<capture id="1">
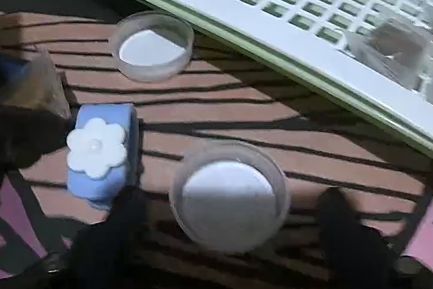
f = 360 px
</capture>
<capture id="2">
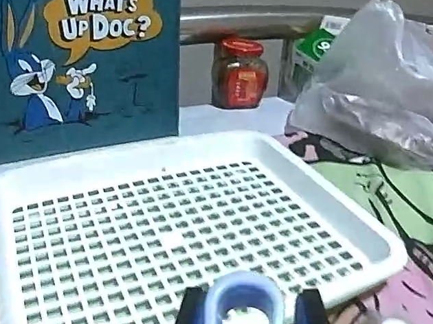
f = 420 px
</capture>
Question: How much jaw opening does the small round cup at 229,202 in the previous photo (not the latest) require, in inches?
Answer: 1.7 inches

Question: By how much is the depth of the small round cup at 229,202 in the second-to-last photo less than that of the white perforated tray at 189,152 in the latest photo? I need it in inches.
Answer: 13.1 inches

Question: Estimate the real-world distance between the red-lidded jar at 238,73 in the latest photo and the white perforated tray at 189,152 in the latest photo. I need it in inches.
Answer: 8.4 inches

